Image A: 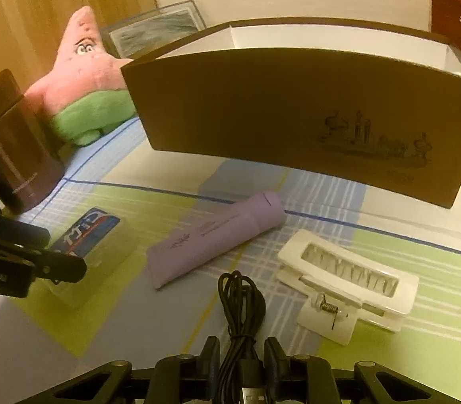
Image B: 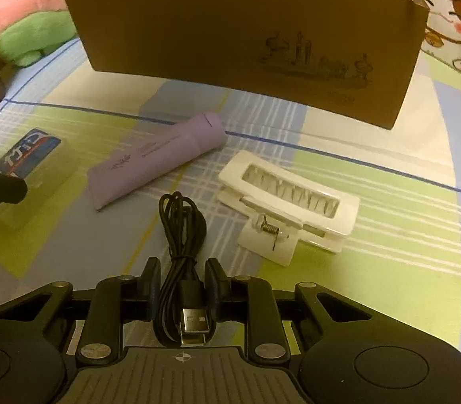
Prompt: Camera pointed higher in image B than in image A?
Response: no

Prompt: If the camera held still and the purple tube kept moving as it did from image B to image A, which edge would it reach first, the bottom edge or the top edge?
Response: the bottom edge

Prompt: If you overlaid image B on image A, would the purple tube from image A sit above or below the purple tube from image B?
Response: below

